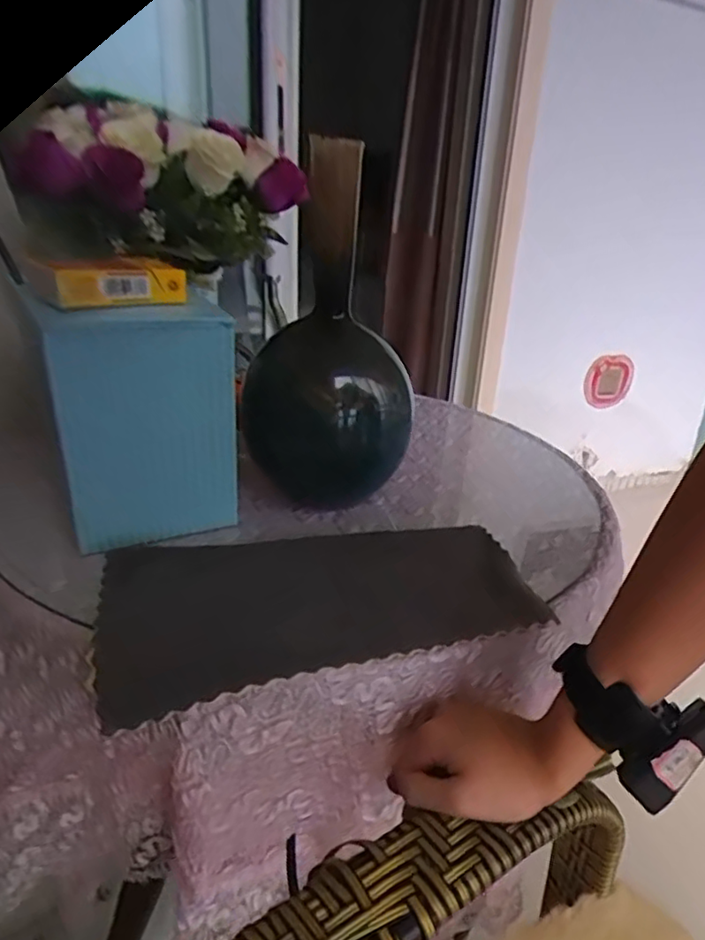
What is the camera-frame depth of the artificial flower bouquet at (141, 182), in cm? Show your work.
Opposite edges: (8, 168), (285, 242)
Actual span across the line of sight ≈ 27.7 cm
Span in pixels = √((285 − 8)² + (242 − 168)²) = 287 px
Focal length ≈ 630 px
Depth = focal length × actual span ÷ span in pixels = 630 × 27.7 ÷ 287 = 60.8 cm
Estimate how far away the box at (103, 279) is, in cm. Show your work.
Opposite edges: (22, 277), (187, 280)
Actual span across the line of sight ≈ 11.7 cm
Span in pixels = √((187 − 22)² + (280 − 277)²) = 165 px
Depth = focal length × actual span ÷ span in pixels = 630 × 11.7 ÷ 165 = 44.7 cm
